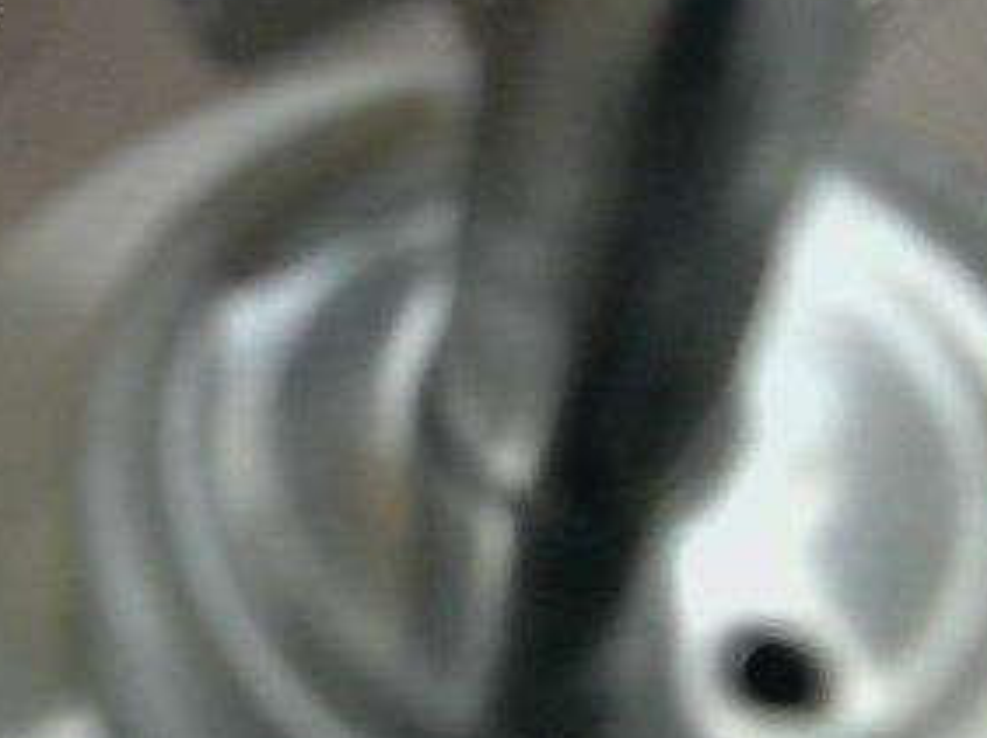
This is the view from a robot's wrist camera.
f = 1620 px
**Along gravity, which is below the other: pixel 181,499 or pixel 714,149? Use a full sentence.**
The one that's lower is pixel 181,499.

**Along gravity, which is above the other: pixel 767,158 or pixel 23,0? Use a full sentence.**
The one that's higher is pixel 767,158.

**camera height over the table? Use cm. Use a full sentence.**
The camera is 32.6cm above the table.

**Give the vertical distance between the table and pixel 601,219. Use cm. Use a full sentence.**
Pixel 601,219 is 25.1cm above the table.

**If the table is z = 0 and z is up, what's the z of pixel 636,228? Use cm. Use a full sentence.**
Relative to the table, the height of pixel 636,228 is 25.2cm.

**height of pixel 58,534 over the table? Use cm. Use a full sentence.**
Measured up from the table, pixel 58,534 is at 21.0cm.

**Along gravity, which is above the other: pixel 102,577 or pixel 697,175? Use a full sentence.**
Of pixel 102,577 and pixel 697,175, pixel 697,175 is higher.

